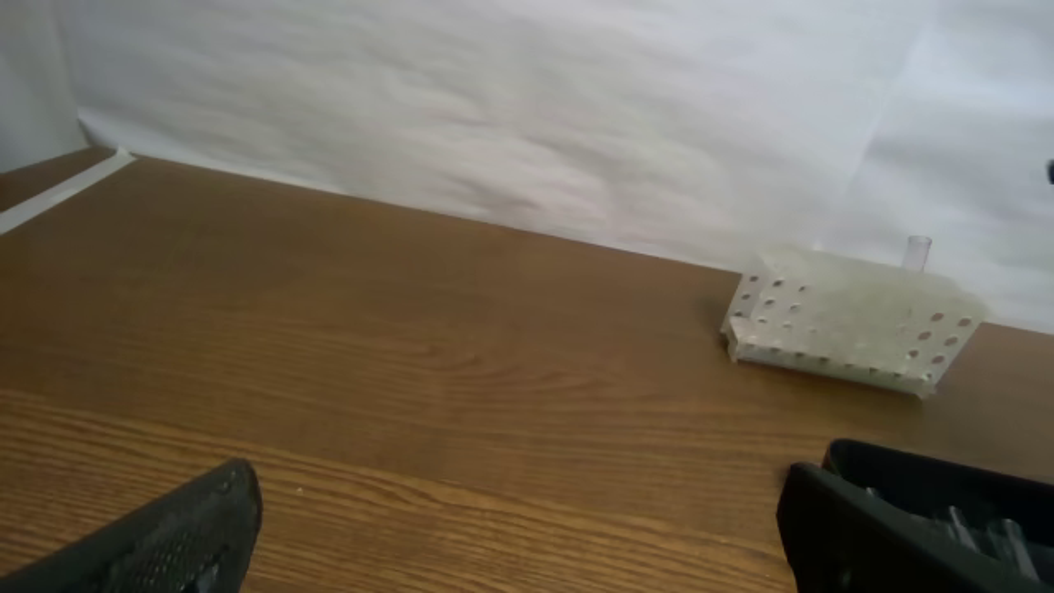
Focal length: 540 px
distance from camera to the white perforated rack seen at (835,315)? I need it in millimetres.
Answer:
452 millimetres
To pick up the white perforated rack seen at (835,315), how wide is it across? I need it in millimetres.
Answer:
104 millimetres
